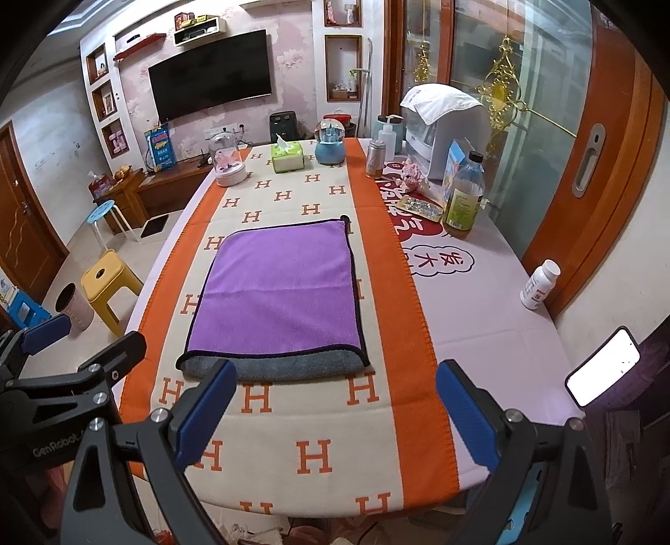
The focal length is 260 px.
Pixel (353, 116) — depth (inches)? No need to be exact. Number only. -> 70
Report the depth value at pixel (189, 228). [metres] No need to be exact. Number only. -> 0.59
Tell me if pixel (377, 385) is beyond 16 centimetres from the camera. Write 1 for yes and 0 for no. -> 1
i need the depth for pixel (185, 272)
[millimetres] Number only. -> 485
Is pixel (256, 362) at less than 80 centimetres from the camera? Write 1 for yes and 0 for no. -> 1
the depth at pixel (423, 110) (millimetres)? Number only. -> 547
